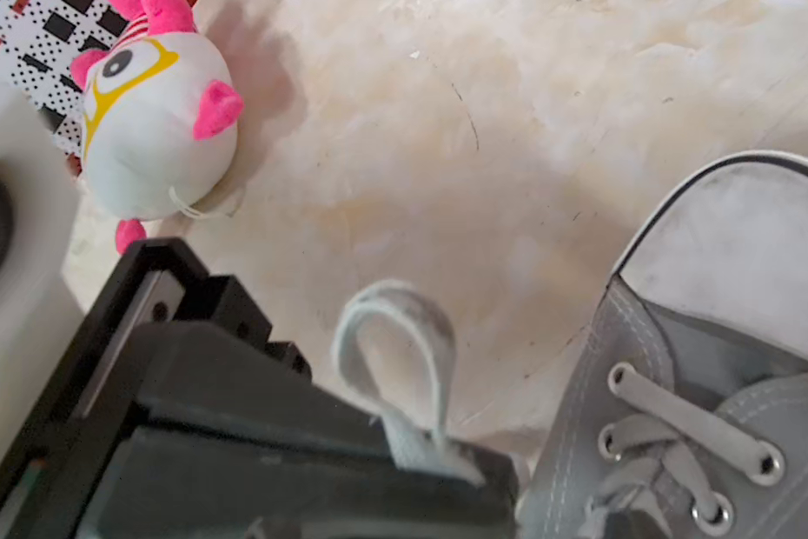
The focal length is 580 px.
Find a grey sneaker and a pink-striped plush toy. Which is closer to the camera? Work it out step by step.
Grey sneaker: at (743, 419), depth ≈ 14.3 cm
Pink-striped plush toy: at (163, 103), depth ≈ 35.4 cm
Compare the depths: 14.3 < 35.4
Answer: grey sneaker
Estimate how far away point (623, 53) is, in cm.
25.6
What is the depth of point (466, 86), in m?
0.303
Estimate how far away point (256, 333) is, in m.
0.171
